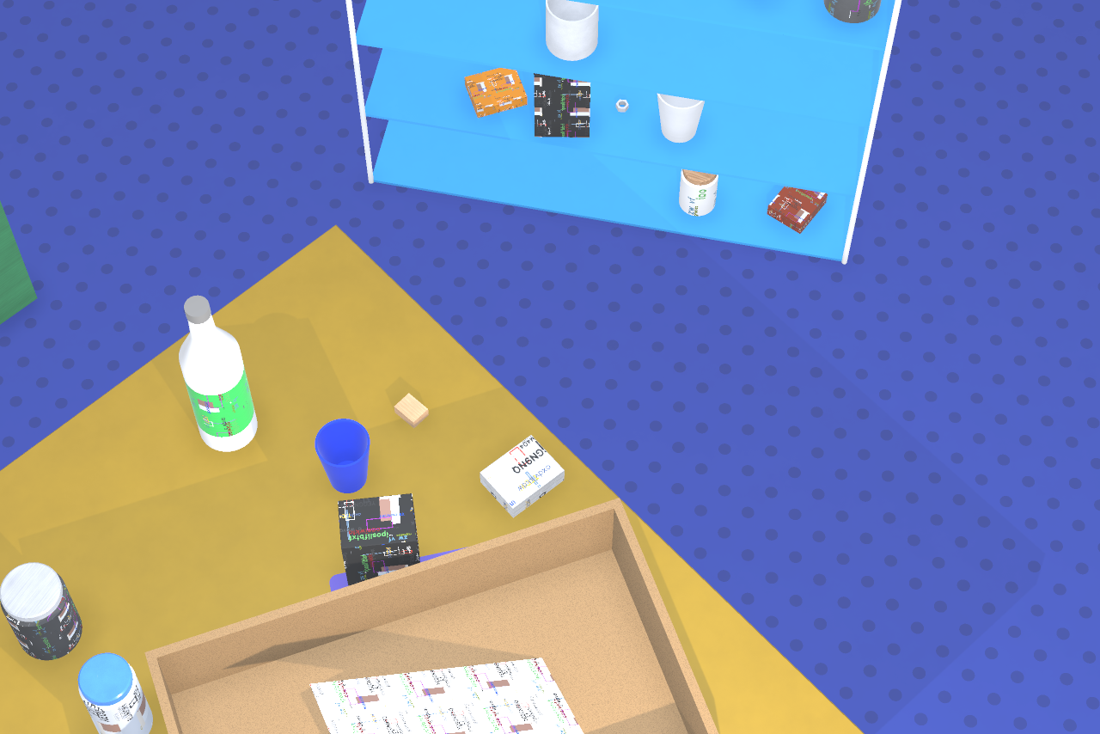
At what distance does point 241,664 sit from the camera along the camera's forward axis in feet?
8.996

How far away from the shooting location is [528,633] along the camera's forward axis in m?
2.783

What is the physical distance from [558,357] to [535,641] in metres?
1.125

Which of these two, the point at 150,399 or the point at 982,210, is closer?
the point at 150,399

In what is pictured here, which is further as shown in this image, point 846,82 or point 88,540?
point 846,82

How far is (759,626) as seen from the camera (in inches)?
141.55

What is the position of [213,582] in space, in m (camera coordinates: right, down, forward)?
(-0.424, 0.271, 2.823)

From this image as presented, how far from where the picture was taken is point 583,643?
2777 mm

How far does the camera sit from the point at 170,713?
102.67 inches

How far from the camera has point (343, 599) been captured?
2688 millimetres

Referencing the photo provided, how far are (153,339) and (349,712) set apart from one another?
139.8cm

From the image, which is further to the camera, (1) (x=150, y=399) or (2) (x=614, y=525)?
(1) (x=150, y=399)

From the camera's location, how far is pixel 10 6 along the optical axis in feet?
13.881

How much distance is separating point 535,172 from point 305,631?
1493 mm

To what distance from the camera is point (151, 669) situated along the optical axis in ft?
8.648

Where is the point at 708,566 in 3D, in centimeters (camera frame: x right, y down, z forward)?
(25.8, 32.6, 364.8)

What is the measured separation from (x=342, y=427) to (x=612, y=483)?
0.962 metres

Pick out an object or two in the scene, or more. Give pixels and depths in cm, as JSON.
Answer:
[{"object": "block", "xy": [411, 410], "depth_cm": 292.7}]
